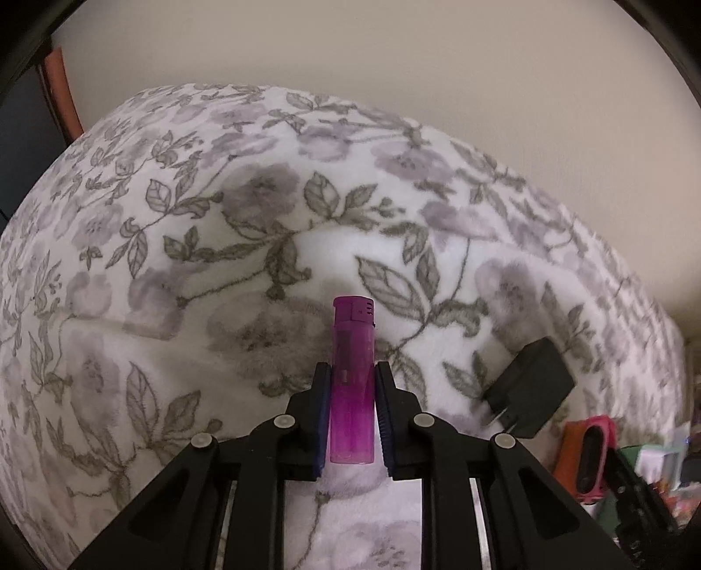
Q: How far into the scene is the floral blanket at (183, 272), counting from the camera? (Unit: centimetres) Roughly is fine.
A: 15 centimetres.
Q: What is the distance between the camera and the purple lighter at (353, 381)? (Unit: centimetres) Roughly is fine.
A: 12 centimetres.
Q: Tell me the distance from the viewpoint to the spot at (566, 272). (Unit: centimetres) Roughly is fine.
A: 19 centimetres.
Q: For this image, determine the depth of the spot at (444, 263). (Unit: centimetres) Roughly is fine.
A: 18 centimetres.
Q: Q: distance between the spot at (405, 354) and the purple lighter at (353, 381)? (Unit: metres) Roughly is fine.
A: 0.04 metres.
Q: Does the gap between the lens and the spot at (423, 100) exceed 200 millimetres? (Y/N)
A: Y.
